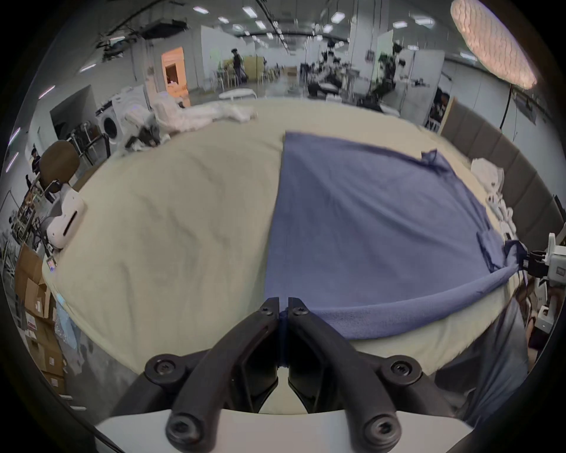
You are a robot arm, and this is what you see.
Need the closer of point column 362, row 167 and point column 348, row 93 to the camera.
Point column 362, row 167, by the look of it.
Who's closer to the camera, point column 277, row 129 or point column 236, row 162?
Point column 236, row 162 is nearer the lens.
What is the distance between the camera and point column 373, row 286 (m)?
Around 0.166 m.
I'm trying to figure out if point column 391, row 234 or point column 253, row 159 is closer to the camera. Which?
I'd say point column 391, row 234.
